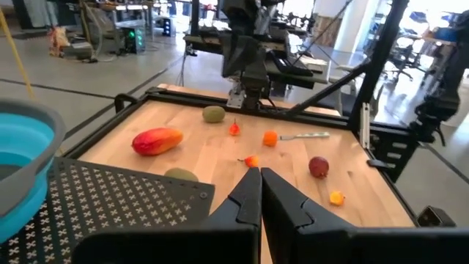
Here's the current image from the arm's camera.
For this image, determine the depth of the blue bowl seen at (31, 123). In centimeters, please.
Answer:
Approx. 25.9 cm.
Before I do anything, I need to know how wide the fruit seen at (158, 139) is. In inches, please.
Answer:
Approx. 2.3 in.
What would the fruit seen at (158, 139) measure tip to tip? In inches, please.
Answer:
Approx. 4.6 in.
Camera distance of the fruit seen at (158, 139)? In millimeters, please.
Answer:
Approx. 549 mm.
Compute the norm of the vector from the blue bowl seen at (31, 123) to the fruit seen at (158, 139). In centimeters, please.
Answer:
Approx. 29.5 cm.
